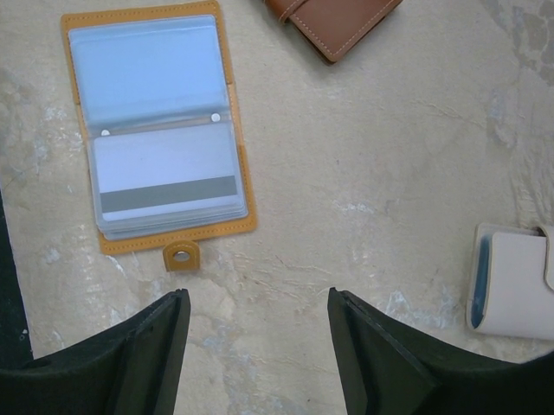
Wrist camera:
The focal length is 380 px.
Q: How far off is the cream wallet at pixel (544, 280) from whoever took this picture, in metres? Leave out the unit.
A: 0.265
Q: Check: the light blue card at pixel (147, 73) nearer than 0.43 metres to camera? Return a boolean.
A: True
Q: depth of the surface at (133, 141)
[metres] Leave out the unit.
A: 0.238
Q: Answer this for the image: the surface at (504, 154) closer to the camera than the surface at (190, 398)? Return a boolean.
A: False
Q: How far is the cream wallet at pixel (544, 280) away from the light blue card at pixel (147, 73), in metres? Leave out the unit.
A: 0.305
